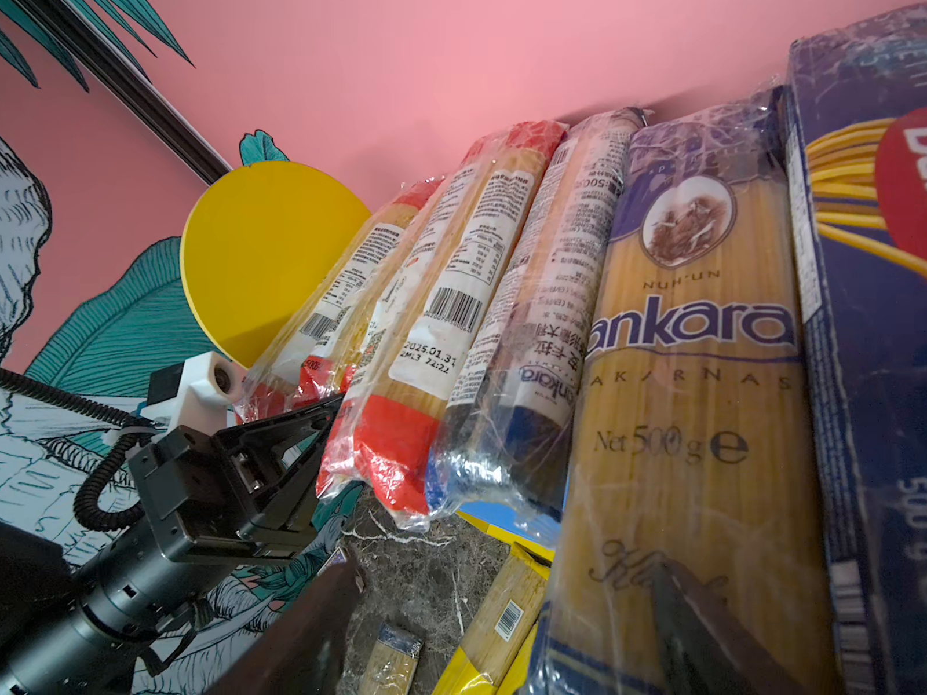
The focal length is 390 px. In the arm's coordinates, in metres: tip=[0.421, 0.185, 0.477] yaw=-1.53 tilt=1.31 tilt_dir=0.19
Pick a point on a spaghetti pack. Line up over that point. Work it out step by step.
Spaghetti pack: pixel (925, 112)
Spot straight below the gripper: (540, 606)
Gap right in the image ~ 0.152 m
Gap up in the image ~ 0.109 m
Image right, in the arm's axes = (cos(yaw), sin(yaw)) = (cos(-1.53), sin(-1.53)) = (0.041, -0.999)
Image up, in the arm's axes = (-sin(yaw), cos(yaw)) = (0.999, 0.041)
Move = gap right * image right + gap up * image up = 0.152 * (0.041, -0.999) + 0.109 * (0.999, 0.041) = (0.115, -0.147) m
Goal = tip + move = (0.421, 0.185) + (0.115, -0.147) = (0.536, 0.038) m
Distance to move = sqrt(0.115**2 + (-0.147)**2) = 0.187 m
Lined up already (within 0.02 m)? 0.187 >= 0.02, so no
